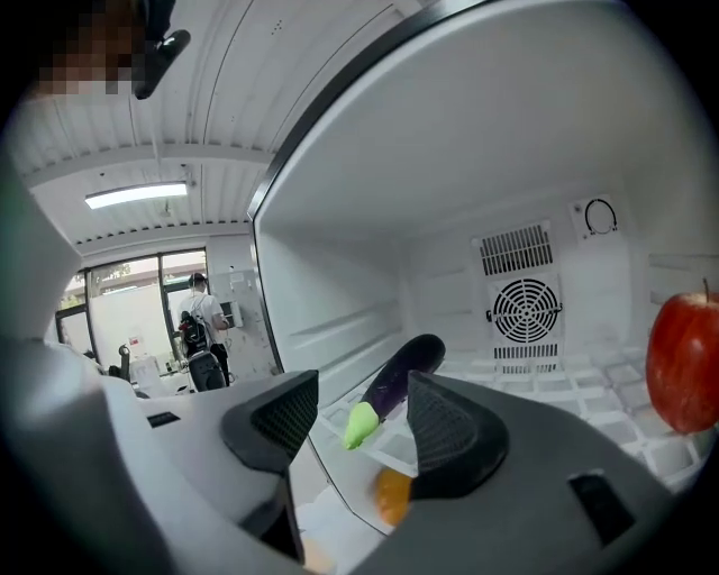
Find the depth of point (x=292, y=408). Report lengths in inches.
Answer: approximately 2.6 inches
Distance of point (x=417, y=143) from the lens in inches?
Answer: approximately 2.9 inches
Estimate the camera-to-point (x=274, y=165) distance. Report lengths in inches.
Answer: approximately 3.6 inches
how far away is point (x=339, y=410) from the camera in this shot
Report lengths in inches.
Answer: approximately 5.7 inches
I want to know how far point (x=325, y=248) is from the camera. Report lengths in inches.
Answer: approximately 7.0 inches
